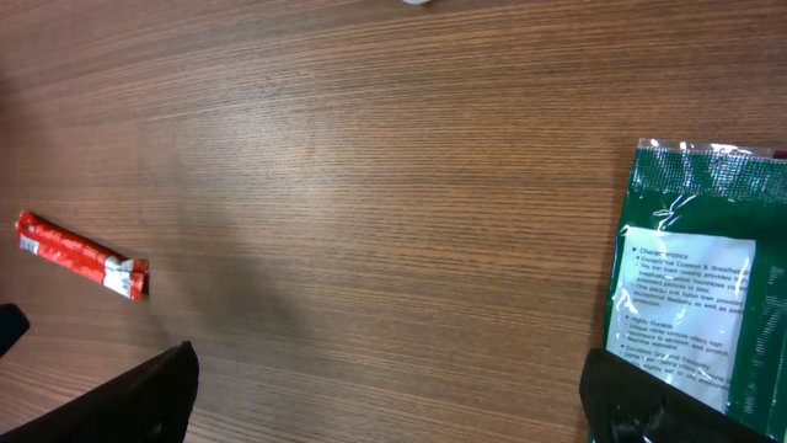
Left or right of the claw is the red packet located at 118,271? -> left
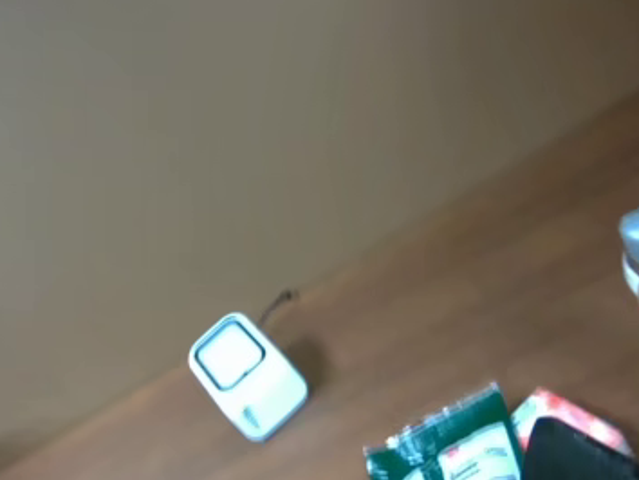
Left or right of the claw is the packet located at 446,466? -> right
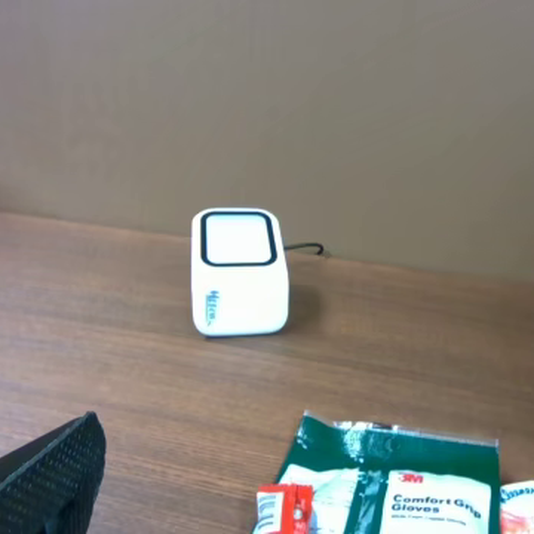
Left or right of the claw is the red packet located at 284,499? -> left
